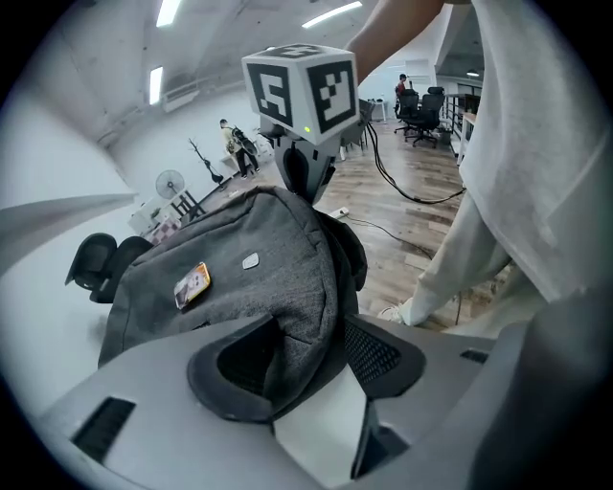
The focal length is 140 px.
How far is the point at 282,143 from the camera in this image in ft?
0.53

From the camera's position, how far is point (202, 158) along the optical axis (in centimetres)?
304.3

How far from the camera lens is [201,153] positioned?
124.69 inches

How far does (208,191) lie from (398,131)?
5.45m

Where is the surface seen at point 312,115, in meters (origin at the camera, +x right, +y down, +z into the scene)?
(0.004, -0.090, 0.080)

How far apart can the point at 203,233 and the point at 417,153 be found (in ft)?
9.61

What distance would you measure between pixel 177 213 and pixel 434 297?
4.09m

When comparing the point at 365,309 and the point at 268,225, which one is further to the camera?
the point at 365,309

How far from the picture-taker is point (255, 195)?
7.90 inches

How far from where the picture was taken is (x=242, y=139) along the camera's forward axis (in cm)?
305.7

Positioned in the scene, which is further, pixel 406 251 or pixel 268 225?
pixel 406 251

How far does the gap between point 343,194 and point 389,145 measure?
1.80m

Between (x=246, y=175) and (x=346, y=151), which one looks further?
(x=246, y=175)

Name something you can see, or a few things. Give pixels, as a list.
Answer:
- table [322, 426]
- bag [239, 278]

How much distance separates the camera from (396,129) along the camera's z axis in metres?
2.62

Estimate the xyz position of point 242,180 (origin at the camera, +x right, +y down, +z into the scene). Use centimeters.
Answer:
(-173.5, -176.3, 352.9)

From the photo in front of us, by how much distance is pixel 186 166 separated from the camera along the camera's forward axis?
295.5 centimetres

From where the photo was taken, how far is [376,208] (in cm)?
131.5
